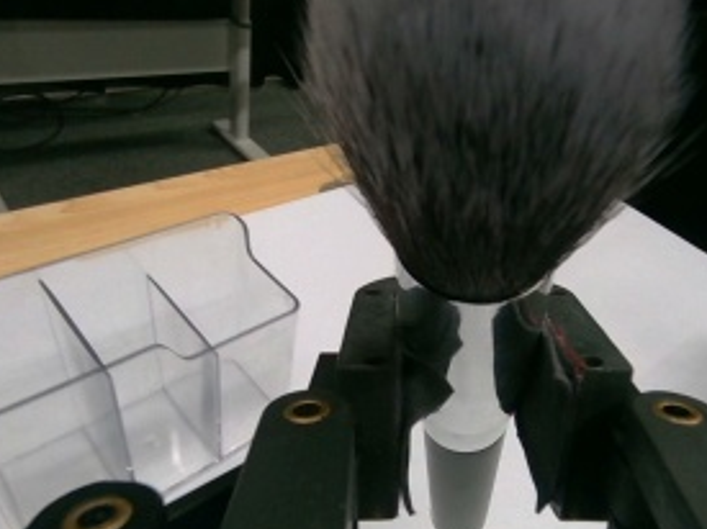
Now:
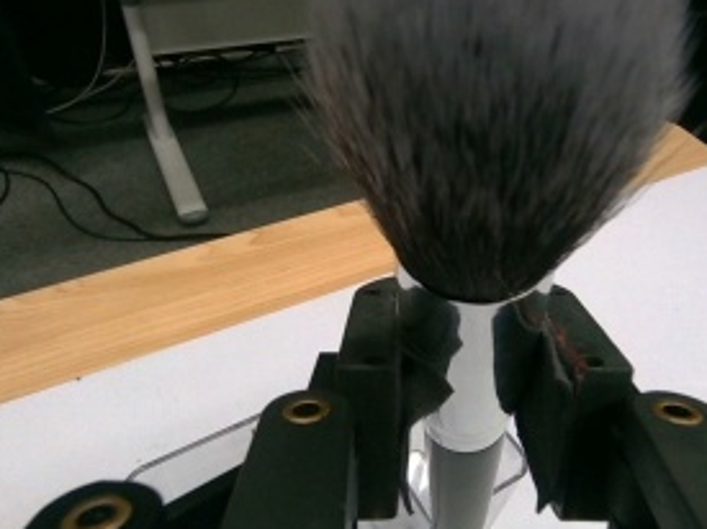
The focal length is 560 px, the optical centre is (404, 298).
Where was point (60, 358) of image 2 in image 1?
out of view
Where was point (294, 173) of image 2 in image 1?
hidden
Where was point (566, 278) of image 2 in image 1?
[366, 228]
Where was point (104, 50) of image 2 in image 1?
out of view
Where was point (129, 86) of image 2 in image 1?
out of view
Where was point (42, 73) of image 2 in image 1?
out of view
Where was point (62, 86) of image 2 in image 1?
out of view
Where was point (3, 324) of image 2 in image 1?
out of view
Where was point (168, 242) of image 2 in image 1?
out of view
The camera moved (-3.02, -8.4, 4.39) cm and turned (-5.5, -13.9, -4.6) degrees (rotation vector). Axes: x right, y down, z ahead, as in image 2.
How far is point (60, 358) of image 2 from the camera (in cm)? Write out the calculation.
Same point in image 1: out of view, so can't triangulate
Estimated depth ≈ 33.7 cm
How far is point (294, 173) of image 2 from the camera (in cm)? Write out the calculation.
Same point in image 1: hidden, so can't triangulate
Estimated depth ≈ 151.6 cm
